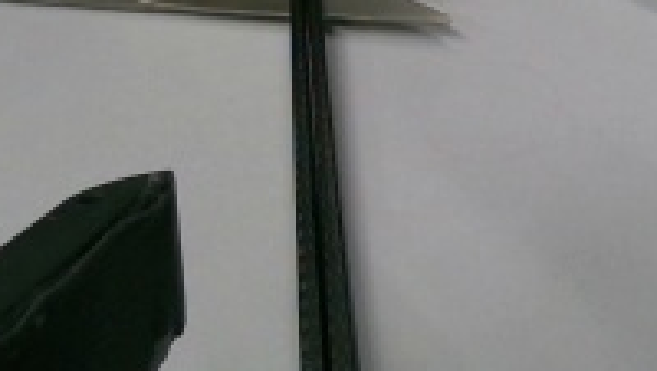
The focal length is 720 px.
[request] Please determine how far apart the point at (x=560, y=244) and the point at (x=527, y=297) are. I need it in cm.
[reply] Just about 1.6 cm.
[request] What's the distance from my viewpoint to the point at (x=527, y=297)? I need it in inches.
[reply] Roughly 6.2 in.
